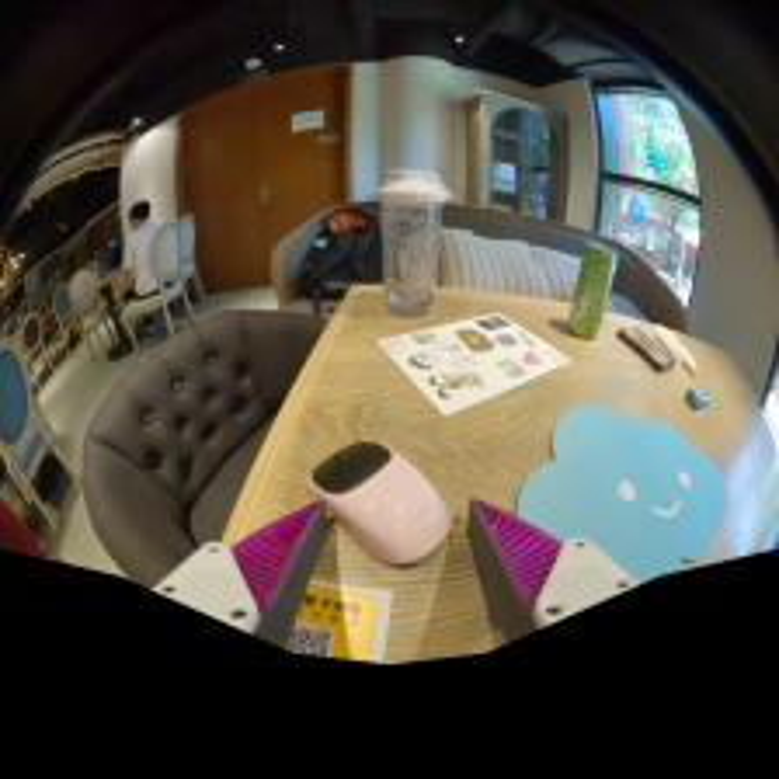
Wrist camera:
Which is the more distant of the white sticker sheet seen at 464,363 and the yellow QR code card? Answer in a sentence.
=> The white sticker sheet is more distant.
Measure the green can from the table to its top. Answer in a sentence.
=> It stands 13.5 cm high.
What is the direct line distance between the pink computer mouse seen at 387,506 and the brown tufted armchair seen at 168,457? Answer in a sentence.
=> I get 49.0 cm.
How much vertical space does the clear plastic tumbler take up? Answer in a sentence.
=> Its top is 19.9 cm up.
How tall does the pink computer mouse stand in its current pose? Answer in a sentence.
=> It stands 4.5 cm high.
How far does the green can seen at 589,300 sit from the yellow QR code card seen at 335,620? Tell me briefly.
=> Best guess: 49.0 cm.
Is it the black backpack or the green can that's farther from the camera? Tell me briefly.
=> The black backpack, by depth.
